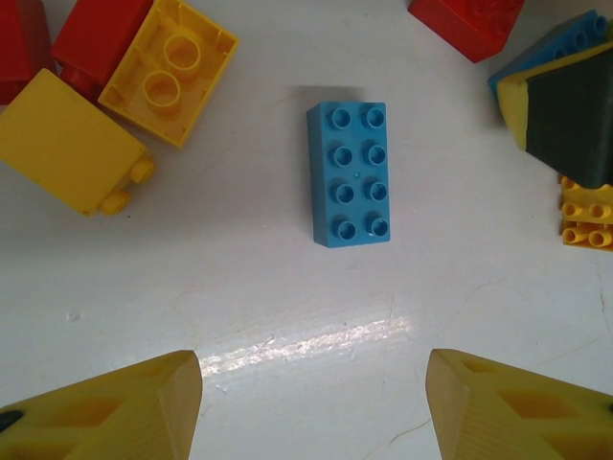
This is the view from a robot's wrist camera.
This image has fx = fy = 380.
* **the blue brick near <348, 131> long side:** 62 millimetres.
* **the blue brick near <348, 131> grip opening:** 34 millimetres.
